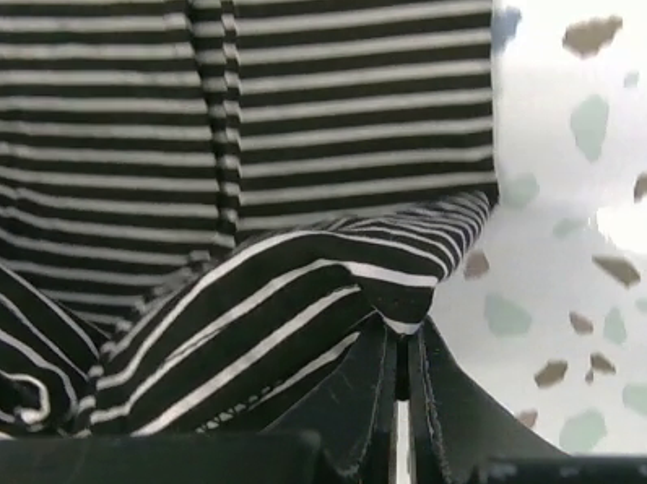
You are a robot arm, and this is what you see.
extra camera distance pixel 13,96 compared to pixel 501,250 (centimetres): 3.8
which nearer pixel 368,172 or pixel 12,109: pixel 368,172
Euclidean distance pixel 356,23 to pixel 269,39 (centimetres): 3.2
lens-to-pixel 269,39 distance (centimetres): 22.8
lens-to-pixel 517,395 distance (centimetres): 23.9
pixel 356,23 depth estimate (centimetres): 22.0
